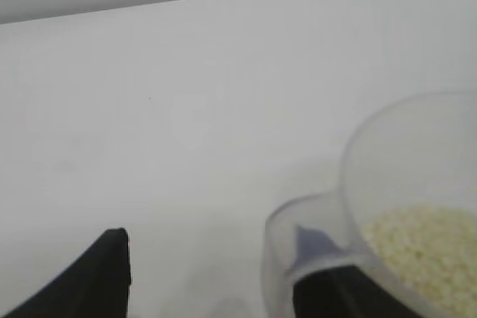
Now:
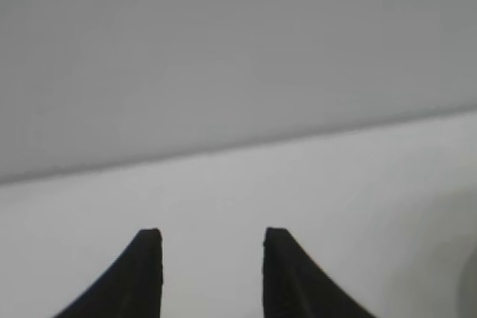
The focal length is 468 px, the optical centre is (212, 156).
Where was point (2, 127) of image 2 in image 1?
out of view
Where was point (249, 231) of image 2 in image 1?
[316, 89]
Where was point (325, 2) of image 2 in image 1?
out of view
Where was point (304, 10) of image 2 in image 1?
out of view
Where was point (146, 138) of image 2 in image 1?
out of view
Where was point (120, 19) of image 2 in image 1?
out of view
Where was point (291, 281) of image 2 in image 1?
on the gripper
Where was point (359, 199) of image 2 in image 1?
out of view
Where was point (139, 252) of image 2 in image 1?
on the gripper
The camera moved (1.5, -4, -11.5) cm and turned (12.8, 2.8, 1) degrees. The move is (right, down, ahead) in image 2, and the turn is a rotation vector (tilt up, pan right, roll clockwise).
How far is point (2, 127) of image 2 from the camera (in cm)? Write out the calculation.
Same point in image 1: out of view, so can't triangulate
Depth by eye ~ 43.9 cm
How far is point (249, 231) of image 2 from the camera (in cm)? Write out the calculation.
Same point in image 1: (316, 89)
Lens distortion: small
Without the rotation = (316, 89) rotated by (-12.8, -2.8, -1) degrees = (291, 193)
Shift in x = 291 - 249 = 42 px
Pixels from centre = 291 - 212 = 79 px
Depth = (focal length * move right - pixels from centre * move ahead) / shift = (468 * 1.5 - 79 * (-11.5)) / 42 = (702 - (-908.5)) / 42 = 1610.5 / 42 = 38.3 cm
